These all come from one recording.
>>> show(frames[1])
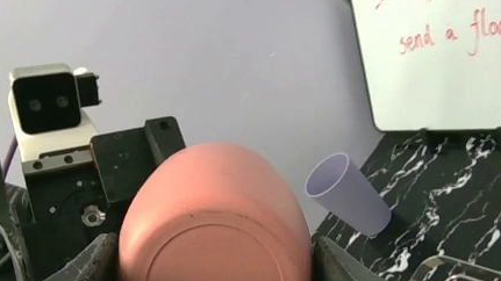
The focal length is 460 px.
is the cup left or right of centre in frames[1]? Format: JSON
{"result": "right"}
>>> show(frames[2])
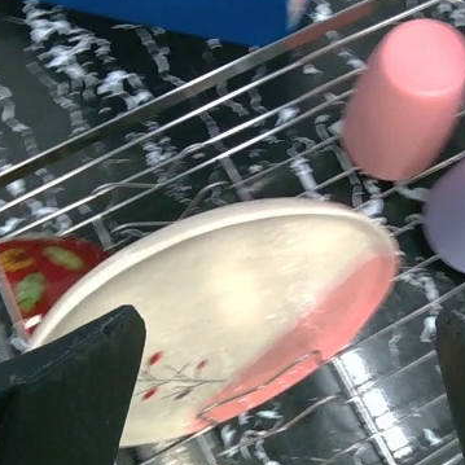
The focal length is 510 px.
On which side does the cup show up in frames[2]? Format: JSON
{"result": "right"}
